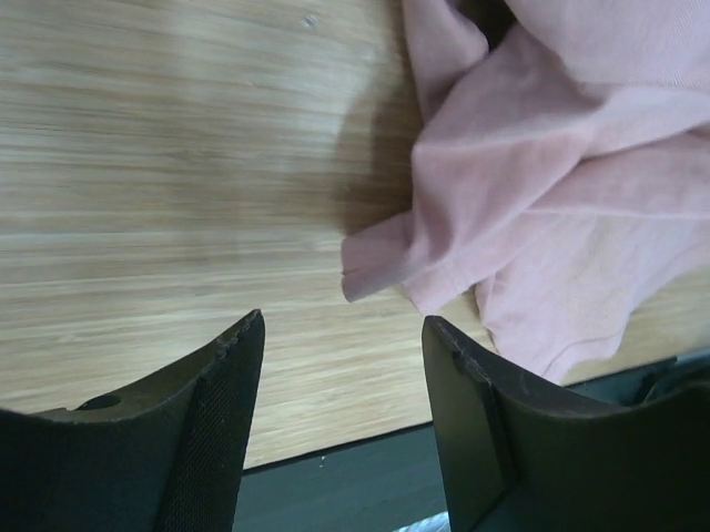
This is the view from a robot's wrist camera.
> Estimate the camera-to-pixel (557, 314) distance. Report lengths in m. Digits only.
0.283
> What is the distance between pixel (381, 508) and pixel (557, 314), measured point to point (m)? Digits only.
0.179
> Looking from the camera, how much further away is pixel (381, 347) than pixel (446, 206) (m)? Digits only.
0.065
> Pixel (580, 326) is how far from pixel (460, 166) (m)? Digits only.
0.205
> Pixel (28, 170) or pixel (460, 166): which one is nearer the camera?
pixel (28, 170)
